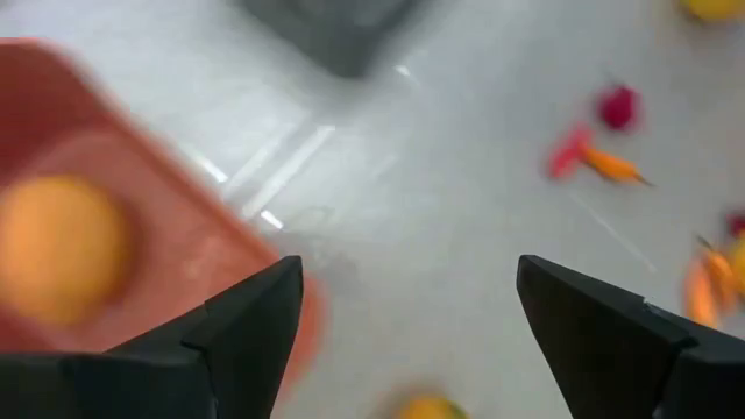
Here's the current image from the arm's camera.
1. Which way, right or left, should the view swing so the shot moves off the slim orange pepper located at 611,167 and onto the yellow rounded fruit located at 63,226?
left
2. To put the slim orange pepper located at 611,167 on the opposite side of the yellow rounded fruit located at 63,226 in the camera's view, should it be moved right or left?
left
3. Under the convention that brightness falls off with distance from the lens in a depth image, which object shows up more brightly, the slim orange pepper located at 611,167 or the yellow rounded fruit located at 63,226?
the yellow rounded fruit
